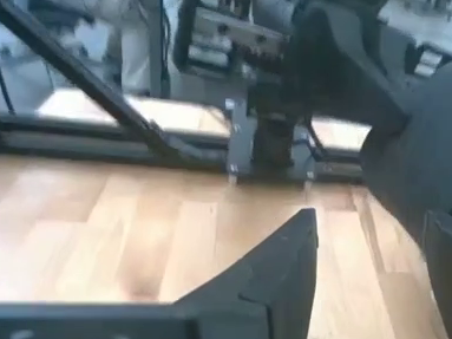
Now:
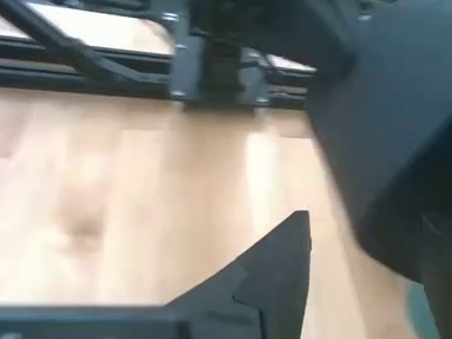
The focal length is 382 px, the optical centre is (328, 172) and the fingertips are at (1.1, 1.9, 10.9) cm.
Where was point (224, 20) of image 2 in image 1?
[291, 92]
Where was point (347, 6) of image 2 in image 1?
[398, 77]
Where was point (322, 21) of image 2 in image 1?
[379, 88]
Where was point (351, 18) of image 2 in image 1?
[401, 86]
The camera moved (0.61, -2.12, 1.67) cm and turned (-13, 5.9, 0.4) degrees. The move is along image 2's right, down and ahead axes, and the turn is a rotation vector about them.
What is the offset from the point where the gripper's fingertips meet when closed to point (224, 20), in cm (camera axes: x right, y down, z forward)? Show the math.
Same point in image 1: (291, 92)
Lens distortion: small
Corrected for the turn = (291, 92) rotated by (13, -5.9, -0.4) degrees = (245, -7)
Parallax in y = -7 - 20 = -27 px
Pixels from centre = -7 - 172 = -179 px
Depth = (focal length * move down - pixels from centre * move ahead) / parallax = (382 * (-2.12) - (-179) * 1.67) / (-27) = (-809.84 - (-298.93)) / (-27) = -510.91 / (-27) = 18.9 cm
Right of the camera = (x - centre x) * depth / focal length = (224 - 328) * 18.9 / 382 = -5.1 cm
Down from the camera = (y - centre y) * depth / focal length = (20 - 172) * 18.9 / 382 = -7.5 cm
Offset = (right, down, depth) - fingertips = (-5.1, -7.5, 18.9) - (1.1, 1.9, 10.9) = (-6.2, -9.4, 8.0) cm
Would closing now pinch that exact spot? no
